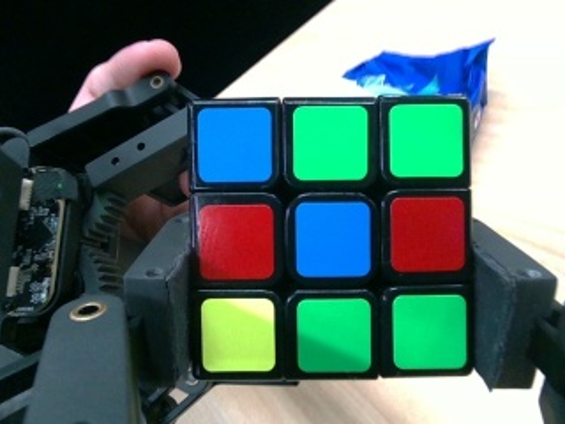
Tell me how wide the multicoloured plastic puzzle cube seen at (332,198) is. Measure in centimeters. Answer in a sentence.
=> It measures about 5.8 cm.
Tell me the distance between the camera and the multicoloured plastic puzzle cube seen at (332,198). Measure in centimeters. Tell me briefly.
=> About 7.9 cm.
